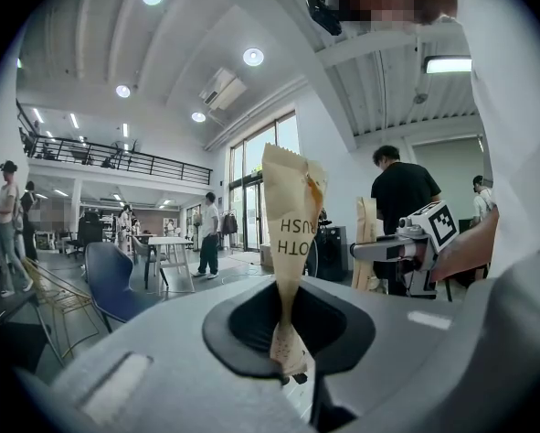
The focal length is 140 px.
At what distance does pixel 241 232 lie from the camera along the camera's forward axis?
16.683ft

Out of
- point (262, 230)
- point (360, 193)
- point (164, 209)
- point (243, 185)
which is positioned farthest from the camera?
point (164, 209)

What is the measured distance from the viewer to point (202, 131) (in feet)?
18.40

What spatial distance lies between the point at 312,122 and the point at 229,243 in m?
5.08

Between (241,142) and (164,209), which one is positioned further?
(164,209)

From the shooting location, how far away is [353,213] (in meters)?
2.41

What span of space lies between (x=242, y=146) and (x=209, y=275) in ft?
15.97

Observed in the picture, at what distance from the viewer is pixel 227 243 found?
17.821ft

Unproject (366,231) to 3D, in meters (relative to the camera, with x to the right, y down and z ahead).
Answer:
(0.178, 0.030, 0.220)

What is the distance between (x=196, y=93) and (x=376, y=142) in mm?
5956

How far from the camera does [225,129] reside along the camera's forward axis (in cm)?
484.8

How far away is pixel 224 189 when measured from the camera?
547.1 centimetres

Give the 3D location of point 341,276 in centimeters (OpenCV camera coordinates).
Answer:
(111.6, 96.6, 194.7)

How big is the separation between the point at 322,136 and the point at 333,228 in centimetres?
224.1

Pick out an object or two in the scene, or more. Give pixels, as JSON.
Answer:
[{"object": "printed packet", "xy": [292, 215]}]

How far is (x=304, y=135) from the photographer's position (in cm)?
311.5

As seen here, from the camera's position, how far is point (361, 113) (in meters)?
1.59

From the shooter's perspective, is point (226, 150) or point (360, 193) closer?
point (360, 193)
